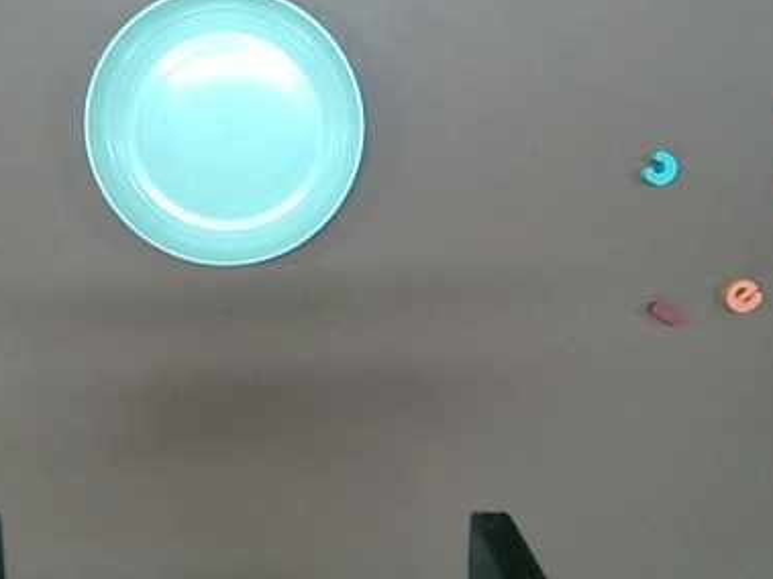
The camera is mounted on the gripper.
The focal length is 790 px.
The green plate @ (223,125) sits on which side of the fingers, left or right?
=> left
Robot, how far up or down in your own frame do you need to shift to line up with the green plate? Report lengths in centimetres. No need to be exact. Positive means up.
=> 10
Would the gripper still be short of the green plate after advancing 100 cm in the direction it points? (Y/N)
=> N
